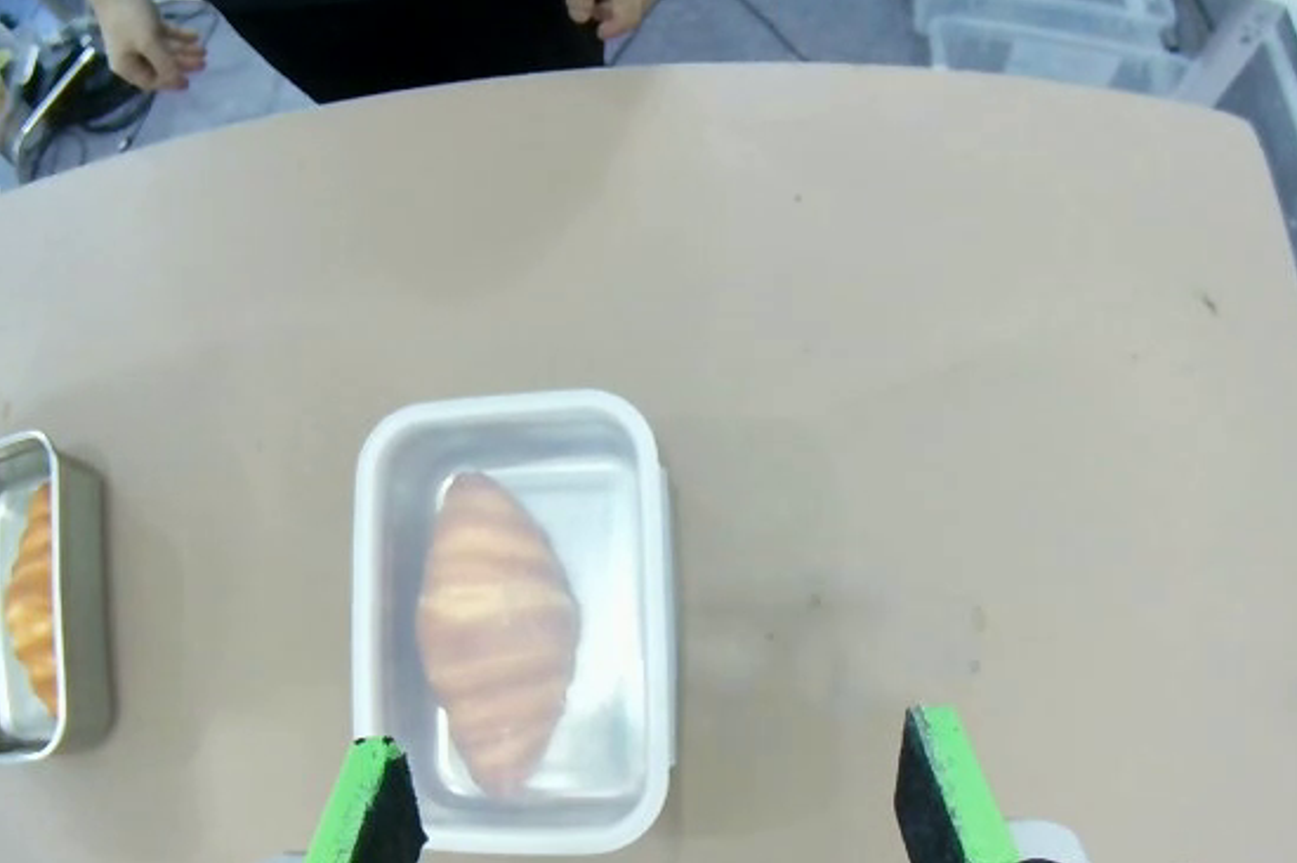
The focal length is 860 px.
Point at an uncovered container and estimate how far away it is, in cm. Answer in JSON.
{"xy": [22, 595], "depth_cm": 39.2}
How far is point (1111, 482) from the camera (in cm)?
37.9
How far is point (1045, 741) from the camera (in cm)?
36.7
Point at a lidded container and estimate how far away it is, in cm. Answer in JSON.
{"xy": [515, 623], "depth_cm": 36.1}
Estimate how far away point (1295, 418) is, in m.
0.368
